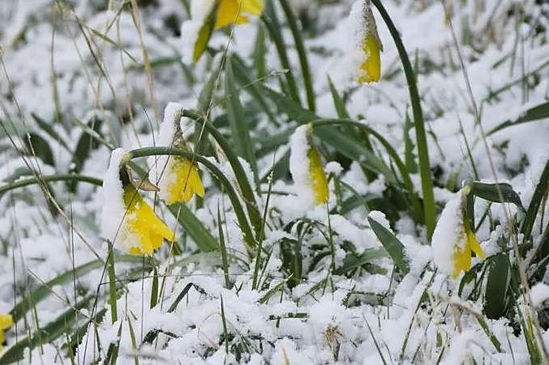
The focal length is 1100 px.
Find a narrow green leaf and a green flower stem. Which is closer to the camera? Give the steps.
Narrow green leaf: pixel (238, 120), depth ≈ 81.7 cm
Green flower stem: pixel (417, 117), depth ≈ 72.1 cm
Comparison: 72.1 < 81.7
Closer to the camera: green flower stem
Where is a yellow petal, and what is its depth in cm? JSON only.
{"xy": [143, 223], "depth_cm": 63.9}
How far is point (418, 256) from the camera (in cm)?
69.9
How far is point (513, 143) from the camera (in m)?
0.832
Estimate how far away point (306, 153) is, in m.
0.697
